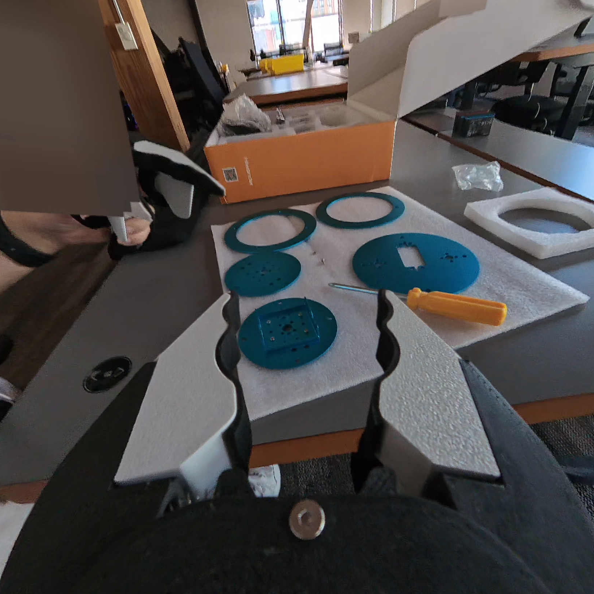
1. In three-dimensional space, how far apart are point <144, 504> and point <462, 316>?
about 8.8 inches
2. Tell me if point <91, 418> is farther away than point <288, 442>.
yes
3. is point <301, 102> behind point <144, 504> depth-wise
yes
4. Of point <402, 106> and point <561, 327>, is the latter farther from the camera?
no
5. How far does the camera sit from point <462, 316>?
about 8.4 inches
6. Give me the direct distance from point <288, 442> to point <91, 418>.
about 5.5 inches
